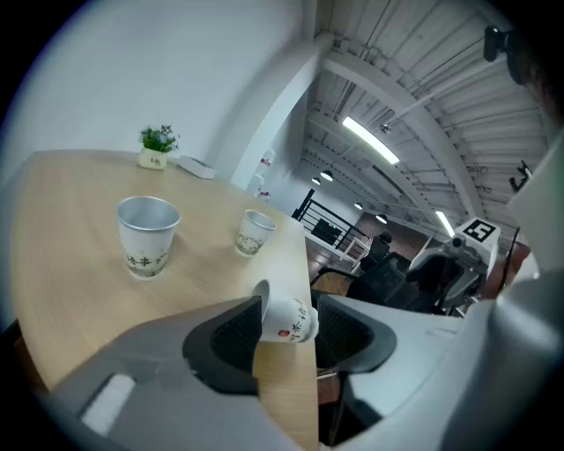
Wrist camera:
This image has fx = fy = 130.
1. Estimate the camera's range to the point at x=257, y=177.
71.6 in
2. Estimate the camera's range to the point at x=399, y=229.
154.1 in
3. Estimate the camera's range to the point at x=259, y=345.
5.2 in
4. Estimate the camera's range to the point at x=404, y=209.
144.2 in
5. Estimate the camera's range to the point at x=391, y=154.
68.1 in
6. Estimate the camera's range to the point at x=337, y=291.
73.5 in
